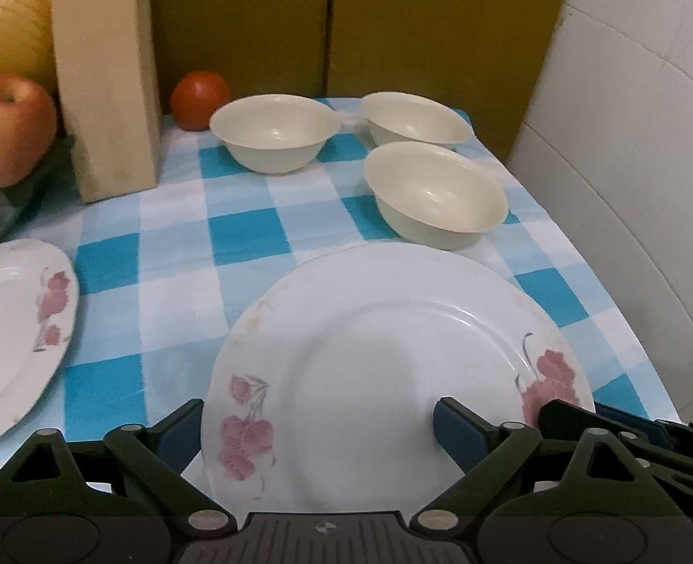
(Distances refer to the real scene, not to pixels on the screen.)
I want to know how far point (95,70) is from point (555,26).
About 0.631 meters.
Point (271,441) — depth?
Somewhere near 0.138 meters.
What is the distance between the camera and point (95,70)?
Close to 0.228 meters.
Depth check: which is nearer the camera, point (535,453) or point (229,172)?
The nearer one is point (535,453).
